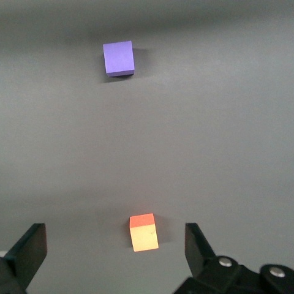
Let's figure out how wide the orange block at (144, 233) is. approximately 6.5 centimetres
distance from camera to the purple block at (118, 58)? approximately 51.2 centimetres
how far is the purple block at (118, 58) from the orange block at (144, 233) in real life approximately 40.7 centimetres
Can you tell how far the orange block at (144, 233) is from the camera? approximately 57.0 centimetres
